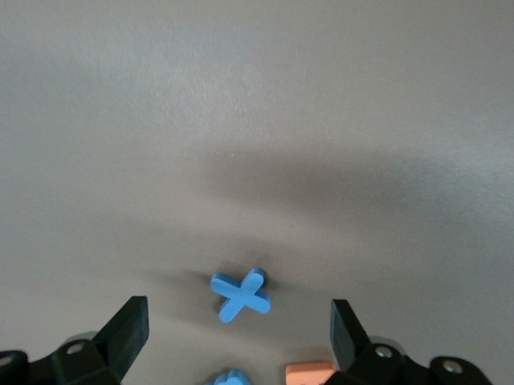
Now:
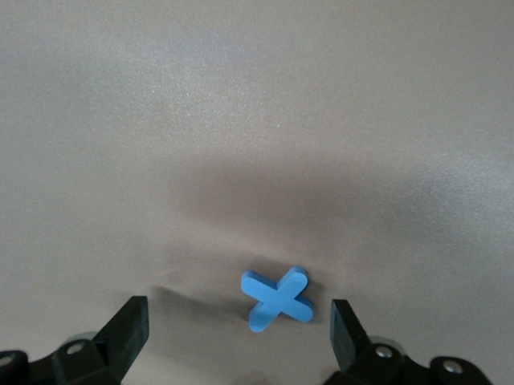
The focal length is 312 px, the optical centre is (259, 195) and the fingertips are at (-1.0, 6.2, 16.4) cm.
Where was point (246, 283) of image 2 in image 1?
[215, 283]
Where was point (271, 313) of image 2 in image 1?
[237, 307]
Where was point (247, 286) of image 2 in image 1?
[215, 286]
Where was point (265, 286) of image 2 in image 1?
[230, 285]
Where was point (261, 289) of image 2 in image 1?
[227, 288]
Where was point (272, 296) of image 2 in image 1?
[236, 293]
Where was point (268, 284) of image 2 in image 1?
[233, 283]
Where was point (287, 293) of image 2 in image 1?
[248, 290]
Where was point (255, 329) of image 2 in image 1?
[225, 320]
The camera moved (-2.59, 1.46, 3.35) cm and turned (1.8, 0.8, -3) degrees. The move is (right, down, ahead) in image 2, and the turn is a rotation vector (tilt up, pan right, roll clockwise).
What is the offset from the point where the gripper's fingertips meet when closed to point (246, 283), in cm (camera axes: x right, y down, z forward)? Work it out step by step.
Match in image 1: (215, 283)
Lens distortion: small
Without the rotation = (215, 283) rotated by (-1.8, -0.8, 3) degrees = (205, 291)
Disparity in x = 205 - 246 = -41 px
Pixels from centre = 205 - 259 = -54 px
Depth = (focal length * move right - pixels from centre * move ahead) / disparity = (312 * (-2.59) - (-54) * 3.35) / (-41) = (-808.08 - (-180.9)) / (-41) = -627.18 / (-41) = 15.3 cm
Right of the camera = (x - centre x) * depth / focal length = (246 - 259) * 15.3 / 312 = -0.6 cm
Down from the camera = (y - centre y) * depth / focal length = (283 - 195) * 15.3 / 312 = 4.3 cm
From the fingertips = (right, down, depth) - fingertips = (-0.6, 4.3, 15.3) - (-1.0, 6.2, 16.4) = (0.4, -1.9, -1.1) cm
Would closing now pinch that exact spot? no
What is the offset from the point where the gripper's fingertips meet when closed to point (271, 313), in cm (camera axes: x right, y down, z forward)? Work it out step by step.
Match in image 1: (237, 307)
Lens distortion: small
Without the rotation = (237, 307) rotated by (-1.8, -0.8, 3) degrees = (226, 317)
Disparity in x = 226 - 271 = -45 px
Pixels from centre = 226 - 259 = -33 px
Depth = (focal length * move right - pixels from centre * move ahead) / disparity = (312 * (-2.59) - (-33) * 3.35) / (-45) = (-808.08 - (-110.55)) / (-45) = -697.53 / (-45) = 15.5 cm
Right of the camera = (x - centre x) * depth / focal length = (271 - 259) * 15.5 / 312 = 0.6 cm
Down from the camera = (y - centre y) * depth / focal length = (313 - 195) * 15.5 / 312 = 5.9 cm
From the fingertips = (right, down, depth) - fingertips = (0.6, 5.9, 15.5) - (-1.0, 6.2, 16.4) = (1.6, -0.3, -0.9) cm
Would closing now pinch that exact spot? yes
